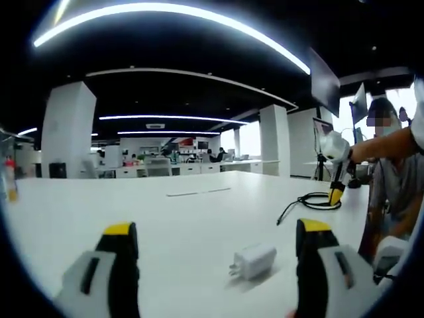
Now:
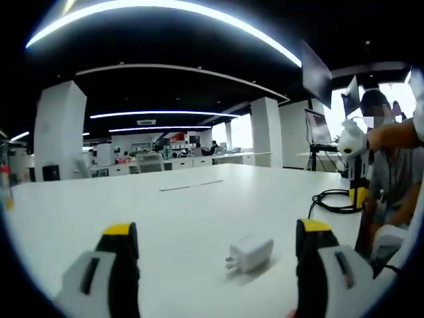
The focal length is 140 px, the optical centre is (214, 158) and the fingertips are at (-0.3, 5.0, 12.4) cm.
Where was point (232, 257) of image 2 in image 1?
[236, 264]
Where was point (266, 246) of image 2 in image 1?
[269, 254]
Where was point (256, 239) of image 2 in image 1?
[260, 248]
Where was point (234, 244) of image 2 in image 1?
[238, 252]
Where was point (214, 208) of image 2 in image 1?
[221, 216]
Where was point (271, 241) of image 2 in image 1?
[274, 250]
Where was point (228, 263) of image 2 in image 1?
[232, 270]
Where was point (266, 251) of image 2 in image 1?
[269, 260]
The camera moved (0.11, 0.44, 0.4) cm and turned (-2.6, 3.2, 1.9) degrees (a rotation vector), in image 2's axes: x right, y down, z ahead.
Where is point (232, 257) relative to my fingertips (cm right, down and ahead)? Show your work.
Same point in image 1: (236, 264)
Lens distortion: too large to triangulate
Depth by eye: about 13.5 cm
Right of the camera: about 2.2 cm
Down from the camera: about 11.8 cm
Offset = (right, down, depth) - fingertips = (2.2, 11.8, 13.5) - (-0.3, 5.0, 12.4) = (2.5, 6.8, 1.1) cm
Between the fingers? no
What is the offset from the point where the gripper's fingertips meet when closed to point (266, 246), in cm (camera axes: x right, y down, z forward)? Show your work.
Same point in image 1: (269, 254)
Lens distortion: too large to triangulate
Depth by eye: about 13.2 cm
Right of the camera: about 6.1 cm
Down from the camera: about 10.3 cm
Offset = (right, down, depth) - fingertips = (6.1, 10.3, 13.2) - (-0.3, 5.0, 12.4) = (6.4, 5.3, 0.8) cm
Between the fingers? no
